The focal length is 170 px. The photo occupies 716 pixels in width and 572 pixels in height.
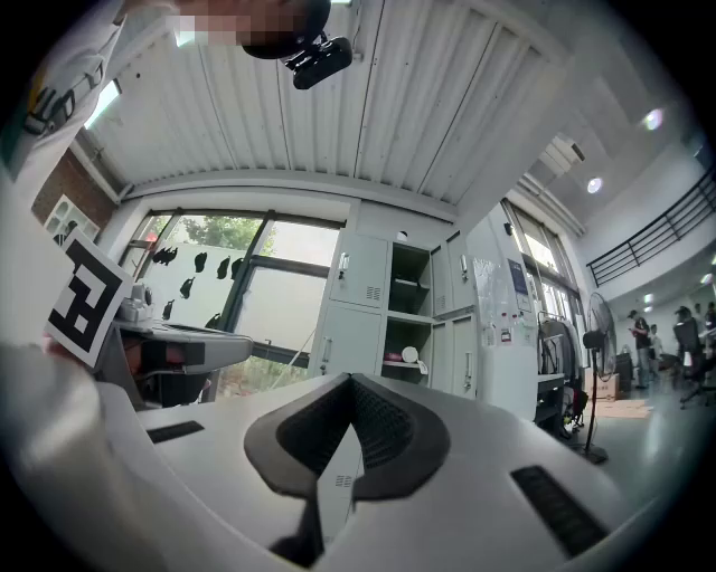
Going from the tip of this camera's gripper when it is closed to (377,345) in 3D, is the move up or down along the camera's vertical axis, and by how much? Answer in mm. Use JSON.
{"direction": "down", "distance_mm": 192}

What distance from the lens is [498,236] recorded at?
1880mm

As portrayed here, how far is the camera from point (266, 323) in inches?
54.84

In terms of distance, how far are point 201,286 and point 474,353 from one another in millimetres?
2225

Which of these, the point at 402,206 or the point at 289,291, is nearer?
the point at 289,291

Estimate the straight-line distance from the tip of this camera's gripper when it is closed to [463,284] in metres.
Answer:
0.766

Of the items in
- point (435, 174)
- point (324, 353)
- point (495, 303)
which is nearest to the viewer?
point (324, 353)

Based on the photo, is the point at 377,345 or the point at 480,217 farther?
the point at 480,217

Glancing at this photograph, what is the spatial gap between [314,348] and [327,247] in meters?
1.300

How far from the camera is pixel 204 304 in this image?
4.399 feet

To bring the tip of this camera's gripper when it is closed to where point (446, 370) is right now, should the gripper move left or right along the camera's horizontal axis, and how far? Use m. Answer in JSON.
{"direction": "right", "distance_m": 0.400}

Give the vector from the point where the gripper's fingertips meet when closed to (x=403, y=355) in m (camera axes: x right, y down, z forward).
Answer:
(0.267, 0.289, 0.738)

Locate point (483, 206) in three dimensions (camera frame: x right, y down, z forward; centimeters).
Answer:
(132.7, -87.9, 136.9)

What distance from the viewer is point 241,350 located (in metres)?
0.159

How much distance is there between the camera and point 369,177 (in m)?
1.608

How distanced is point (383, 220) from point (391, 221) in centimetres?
8.5

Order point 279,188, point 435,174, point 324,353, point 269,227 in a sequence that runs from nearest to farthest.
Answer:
1. point 324,353
2. point 435,174
3. point 279,188
4. point 269,227

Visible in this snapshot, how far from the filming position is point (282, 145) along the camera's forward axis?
131.0cm

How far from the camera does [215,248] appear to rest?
157.3 centimetres

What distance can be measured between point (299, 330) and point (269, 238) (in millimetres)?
1104

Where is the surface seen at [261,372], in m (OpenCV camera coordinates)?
(-0.779, 0.680, 1.232)

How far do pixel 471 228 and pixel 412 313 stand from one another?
1.447 m

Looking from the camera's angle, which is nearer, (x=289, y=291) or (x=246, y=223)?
(x=289, y=291)

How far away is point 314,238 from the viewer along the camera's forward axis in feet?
5.929

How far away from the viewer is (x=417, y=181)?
1.559 m

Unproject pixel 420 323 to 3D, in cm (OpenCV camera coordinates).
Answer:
(33.3, 16.2, 81.4)

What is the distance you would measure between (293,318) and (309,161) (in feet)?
5.297
